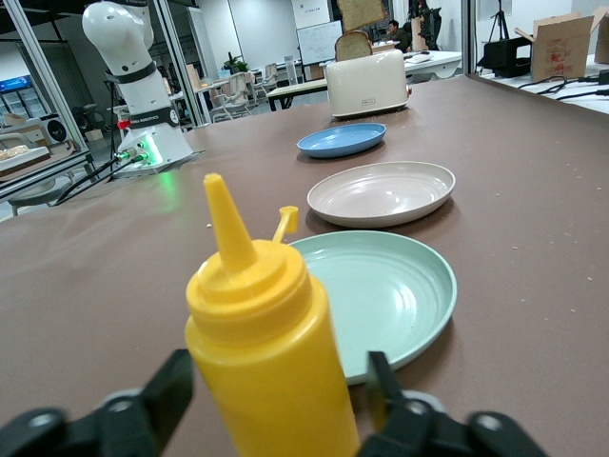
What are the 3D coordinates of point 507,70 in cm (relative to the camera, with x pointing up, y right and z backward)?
(54.2, 68.2, -124.1)

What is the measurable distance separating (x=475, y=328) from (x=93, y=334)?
35.0cm

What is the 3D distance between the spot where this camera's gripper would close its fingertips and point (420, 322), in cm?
15.4

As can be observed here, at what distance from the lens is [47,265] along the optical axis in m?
0.548

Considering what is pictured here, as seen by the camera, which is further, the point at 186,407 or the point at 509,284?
the point at 509,284

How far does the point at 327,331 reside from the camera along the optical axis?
4.45 inches

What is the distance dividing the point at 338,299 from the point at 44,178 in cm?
176.4

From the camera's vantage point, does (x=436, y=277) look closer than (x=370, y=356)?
No

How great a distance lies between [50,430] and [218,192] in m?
0.078

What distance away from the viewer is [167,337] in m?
0.337

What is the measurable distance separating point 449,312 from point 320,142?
25.58 inches

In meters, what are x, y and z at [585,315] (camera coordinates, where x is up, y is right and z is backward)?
(-0.062, 0.202, -0.264)

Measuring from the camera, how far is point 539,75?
1.105 meters

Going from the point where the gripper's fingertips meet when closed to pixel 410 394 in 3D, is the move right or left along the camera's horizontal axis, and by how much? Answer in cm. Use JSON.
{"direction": "right", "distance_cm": 4.3}

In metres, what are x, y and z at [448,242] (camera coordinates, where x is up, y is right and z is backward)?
(-0.013, 0.150, -0.390)

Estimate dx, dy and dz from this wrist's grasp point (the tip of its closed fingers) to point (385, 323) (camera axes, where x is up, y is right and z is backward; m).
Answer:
(-0.014, 0.073, -0.127)

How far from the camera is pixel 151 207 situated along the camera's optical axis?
70.3cm

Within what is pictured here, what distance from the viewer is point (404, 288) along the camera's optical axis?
1.061ft

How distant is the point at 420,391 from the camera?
0.771ft

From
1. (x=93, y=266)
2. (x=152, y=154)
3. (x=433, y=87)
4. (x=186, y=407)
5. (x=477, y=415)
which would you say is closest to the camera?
(x=477, y=415)

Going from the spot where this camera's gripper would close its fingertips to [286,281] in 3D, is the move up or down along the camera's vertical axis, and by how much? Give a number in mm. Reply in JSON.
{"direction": "up", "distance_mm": 45}

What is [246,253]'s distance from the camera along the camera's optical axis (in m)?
0.109

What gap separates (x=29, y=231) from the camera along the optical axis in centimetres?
71.4

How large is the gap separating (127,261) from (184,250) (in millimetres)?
82

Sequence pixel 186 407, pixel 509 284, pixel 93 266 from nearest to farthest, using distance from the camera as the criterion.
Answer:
1. pixel 186 407
2. pixel 509 284
3. pixel 93 266

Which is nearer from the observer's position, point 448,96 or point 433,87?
point 448,96

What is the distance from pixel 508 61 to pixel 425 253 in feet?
3.987
